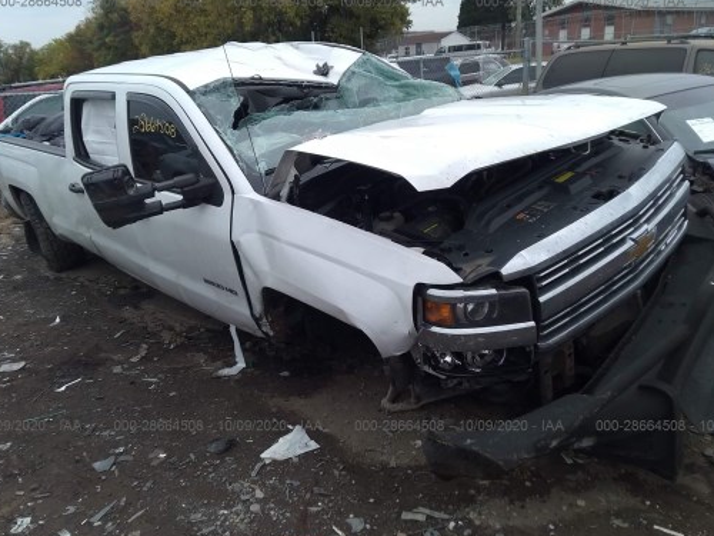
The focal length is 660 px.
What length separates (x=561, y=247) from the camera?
2.54 m

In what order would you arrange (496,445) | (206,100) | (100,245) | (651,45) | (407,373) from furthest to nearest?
(651,45), (100,245), (206,100), (407,373), (496,445)

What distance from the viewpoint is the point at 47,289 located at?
20.1 feet

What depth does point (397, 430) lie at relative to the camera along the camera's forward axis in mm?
3358

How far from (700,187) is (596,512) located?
102 inches

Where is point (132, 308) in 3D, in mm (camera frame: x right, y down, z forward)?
(-1871, 332, 5447)

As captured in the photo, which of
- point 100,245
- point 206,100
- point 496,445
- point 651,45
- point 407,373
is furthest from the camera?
point 651,45

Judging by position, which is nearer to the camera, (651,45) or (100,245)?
(100,245)

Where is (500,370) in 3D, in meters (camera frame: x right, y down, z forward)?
(0.56, 0.40, 2.59)

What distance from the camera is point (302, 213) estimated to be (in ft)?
9.82

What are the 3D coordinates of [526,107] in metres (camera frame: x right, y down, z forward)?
(0.92, -0.87, 3.57)

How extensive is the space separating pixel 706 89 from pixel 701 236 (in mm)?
2865

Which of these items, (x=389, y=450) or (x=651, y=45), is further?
(x=651, y=45)

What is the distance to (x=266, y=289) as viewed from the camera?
3.29m

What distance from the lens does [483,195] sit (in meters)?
3.06

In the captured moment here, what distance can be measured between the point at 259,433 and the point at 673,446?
1961 millimetres

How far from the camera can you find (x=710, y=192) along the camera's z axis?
4.21m

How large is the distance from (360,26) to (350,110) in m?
33.5

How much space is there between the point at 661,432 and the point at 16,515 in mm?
2806

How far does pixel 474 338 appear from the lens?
243cm

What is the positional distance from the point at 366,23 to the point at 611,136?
3410cm

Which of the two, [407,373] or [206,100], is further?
[206,100]

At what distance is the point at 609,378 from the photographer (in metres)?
2.62
